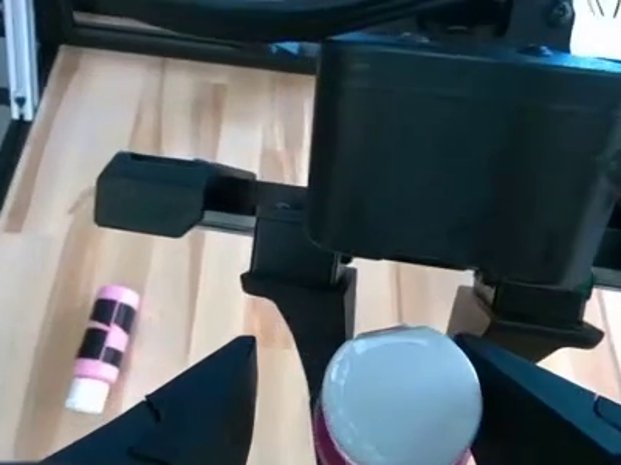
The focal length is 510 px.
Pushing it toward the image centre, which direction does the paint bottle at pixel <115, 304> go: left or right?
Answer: right
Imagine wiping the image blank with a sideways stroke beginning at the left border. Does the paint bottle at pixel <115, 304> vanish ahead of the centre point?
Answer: yes
